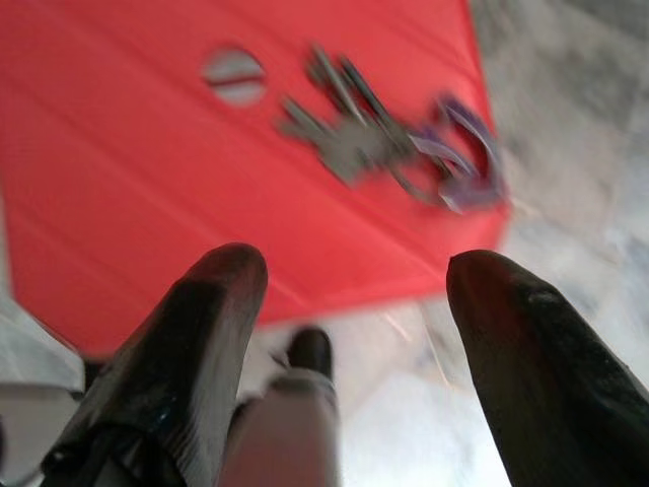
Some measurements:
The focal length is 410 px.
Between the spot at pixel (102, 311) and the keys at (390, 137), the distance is 16.5 centimetres.
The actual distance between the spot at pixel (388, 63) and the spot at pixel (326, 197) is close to 7.4 centimetres.
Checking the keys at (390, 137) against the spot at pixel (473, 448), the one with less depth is the keys at (390, 137).
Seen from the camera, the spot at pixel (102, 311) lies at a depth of 20.0 centimetres.
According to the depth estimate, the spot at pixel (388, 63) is 20.0 centimetres from the camera.
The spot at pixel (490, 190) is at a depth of 19.3 centimetres.
